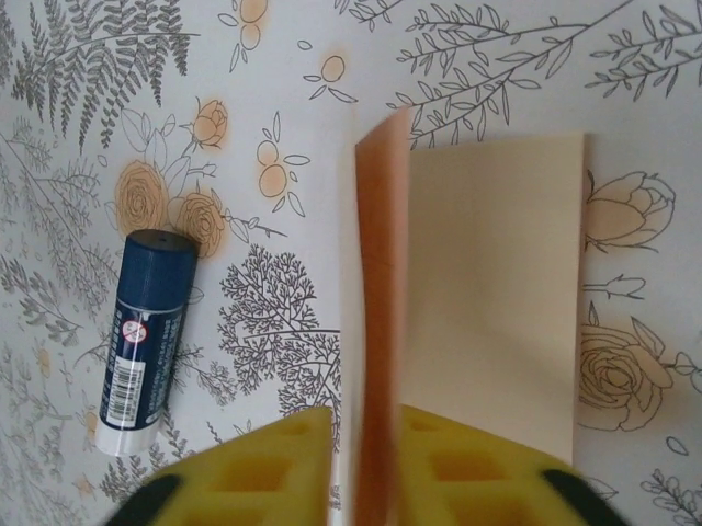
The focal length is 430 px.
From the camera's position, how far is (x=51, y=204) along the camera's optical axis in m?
0.24

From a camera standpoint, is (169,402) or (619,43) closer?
(619,43)

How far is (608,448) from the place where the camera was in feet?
0.34

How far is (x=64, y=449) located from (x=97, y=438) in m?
0.10

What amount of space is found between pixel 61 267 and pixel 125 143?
0.09m

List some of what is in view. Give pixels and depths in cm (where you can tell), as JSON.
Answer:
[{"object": "salmon-pink envelope", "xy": [378, 274]}, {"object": "letter", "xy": [499, 285], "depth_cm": 11.3}]

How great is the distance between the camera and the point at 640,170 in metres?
0.10

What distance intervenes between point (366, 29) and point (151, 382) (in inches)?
6.12

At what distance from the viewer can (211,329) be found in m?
0.17

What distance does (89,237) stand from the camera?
0.22m

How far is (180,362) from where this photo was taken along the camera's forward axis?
0.19m

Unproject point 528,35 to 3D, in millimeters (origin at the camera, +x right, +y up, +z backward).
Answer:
(43, 56, -104)

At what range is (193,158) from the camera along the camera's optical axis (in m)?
0.17

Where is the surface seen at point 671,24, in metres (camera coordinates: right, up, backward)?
(0.067, 0.050, -0.090)

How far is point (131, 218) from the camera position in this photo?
197mm

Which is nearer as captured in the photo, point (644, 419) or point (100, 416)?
point (644, 419)

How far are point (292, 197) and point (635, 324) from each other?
0.346 ft
